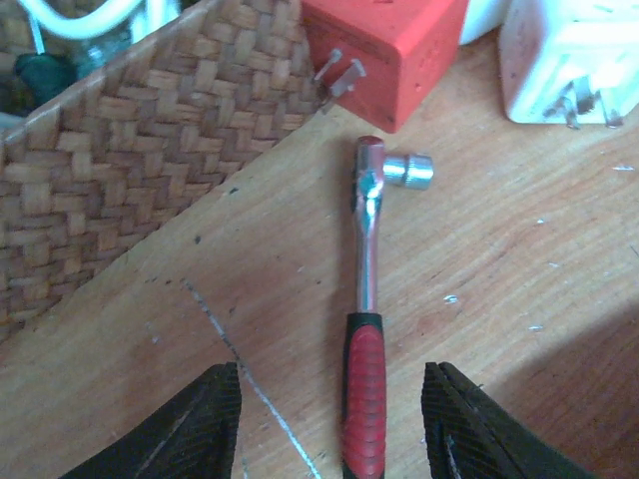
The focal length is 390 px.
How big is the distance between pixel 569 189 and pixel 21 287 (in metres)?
0.253

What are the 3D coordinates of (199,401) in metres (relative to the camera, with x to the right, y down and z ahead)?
(-0.023, 0.029, 0.071)

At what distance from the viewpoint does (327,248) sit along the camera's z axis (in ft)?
0.625

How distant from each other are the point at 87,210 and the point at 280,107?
9.2 cm

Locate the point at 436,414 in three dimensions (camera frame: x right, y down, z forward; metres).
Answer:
(0.024, 0.037, 0.083)

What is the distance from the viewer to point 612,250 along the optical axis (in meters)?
0.175

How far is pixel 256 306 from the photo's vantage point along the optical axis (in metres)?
0.185

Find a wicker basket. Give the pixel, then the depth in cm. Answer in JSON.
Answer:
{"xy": [120, 150], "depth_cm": 14.5}

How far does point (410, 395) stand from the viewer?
164 mm

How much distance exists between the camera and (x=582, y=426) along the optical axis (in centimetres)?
15.3

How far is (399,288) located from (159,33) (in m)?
0.137

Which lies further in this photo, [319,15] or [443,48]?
[443,48]

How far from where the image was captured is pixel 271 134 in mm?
186

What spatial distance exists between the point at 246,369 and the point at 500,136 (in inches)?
6.76

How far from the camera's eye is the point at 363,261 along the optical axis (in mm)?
170

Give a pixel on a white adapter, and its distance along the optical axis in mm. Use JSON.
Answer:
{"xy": [569, 60], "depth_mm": 159}

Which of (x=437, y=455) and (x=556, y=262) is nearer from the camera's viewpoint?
(x=437, y=455)

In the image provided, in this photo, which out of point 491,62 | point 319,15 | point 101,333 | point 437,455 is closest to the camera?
point 437,455

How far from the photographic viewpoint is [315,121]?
21.6 centimetres

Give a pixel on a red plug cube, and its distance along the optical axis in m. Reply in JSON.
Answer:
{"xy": [399, 50], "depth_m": 0.155}
